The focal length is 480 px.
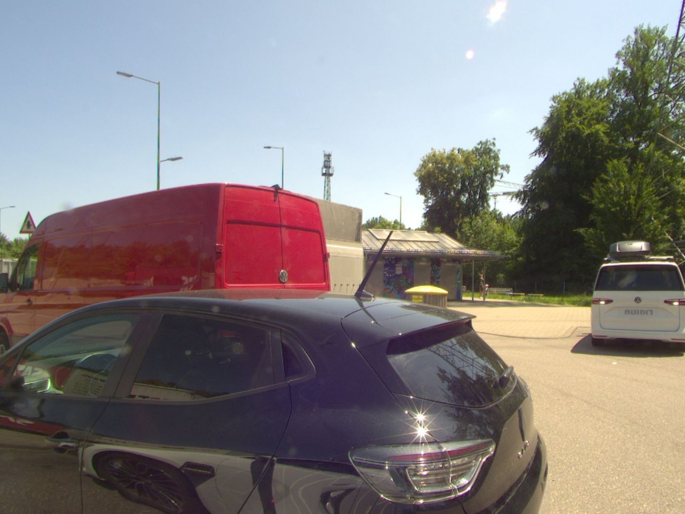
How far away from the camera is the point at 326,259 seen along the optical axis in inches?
246

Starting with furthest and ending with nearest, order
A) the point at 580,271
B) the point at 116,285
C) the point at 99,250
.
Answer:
1. the point at 580,271
2. the point at 99,250
3. the point at 116,285

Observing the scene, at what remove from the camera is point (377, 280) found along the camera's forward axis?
29.0 meters

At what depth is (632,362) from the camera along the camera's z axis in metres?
8.64

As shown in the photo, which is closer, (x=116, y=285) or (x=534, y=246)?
(x=116, y=285)

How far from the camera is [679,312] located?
9307 millimetres

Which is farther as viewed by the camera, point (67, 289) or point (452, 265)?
point (452, 265)

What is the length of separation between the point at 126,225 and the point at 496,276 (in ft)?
179

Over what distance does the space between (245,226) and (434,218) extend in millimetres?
60212

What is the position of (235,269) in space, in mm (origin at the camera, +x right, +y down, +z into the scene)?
(-1112, 125, 5081)

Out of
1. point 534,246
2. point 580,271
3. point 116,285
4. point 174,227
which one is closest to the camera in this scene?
point 174,227

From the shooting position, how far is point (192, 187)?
5.34 meters

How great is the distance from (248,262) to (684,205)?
5679cm

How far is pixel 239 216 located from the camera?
5.17m

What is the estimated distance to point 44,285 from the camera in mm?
7358

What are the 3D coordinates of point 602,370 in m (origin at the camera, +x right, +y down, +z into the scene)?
(4.38, 1.84, 7.86)

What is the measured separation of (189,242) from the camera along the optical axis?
5.22m

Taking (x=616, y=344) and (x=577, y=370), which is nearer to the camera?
(x=577, y=370)

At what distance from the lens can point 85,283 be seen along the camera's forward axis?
6582mm

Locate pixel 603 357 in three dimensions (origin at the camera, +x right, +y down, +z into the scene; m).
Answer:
(5.33, 1.98, 9.55)

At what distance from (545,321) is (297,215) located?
14221 millimetres

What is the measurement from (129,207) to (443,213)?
204 ft

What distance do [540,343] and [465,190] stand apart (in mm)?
54021
